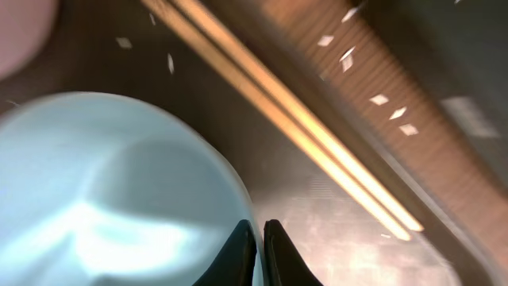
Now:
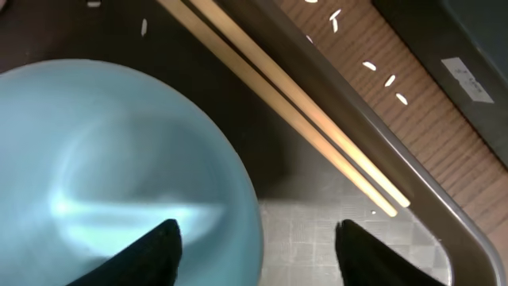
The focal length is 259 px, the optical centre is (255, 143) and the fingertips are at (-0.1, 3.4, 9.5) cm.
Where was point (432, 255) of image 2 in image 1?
[444, 277]
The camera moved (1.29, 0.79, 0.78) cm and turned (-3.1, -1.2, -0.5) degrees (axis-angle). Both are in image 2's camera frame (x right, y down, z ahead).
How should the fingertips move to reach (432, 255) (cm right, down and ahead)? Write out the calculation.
Same point in image 1: (444, 277)
Lens distortion: small
With the camera's turn undone = (444, 277) rotated by (3.1, 1.2, 0.5) degrees = (446, 263)
Parallax in x = 446 - 432 = 14 px
Pixels from centre = 446 - 255 = 191 px
Depth = (focal length * move right - pixels from centre * move ahead) / parallax = (259 * 1.29 - 191 * 0.78) / 14 = (334.11 - 148.98) / 14 = 185.13 / 14 = 13.2 cm
Right of the camera ~ 9.2 cm
Down from the camera ~ 5.8 cm
From the fingertips = (right, down, depth) - fingertips = (9.2, 5.8, 13.2) - (-0.1, 3.4, 9.5) = (9.3, 2.4, 3.7) cm
Would closing now pinch that exact spot? no
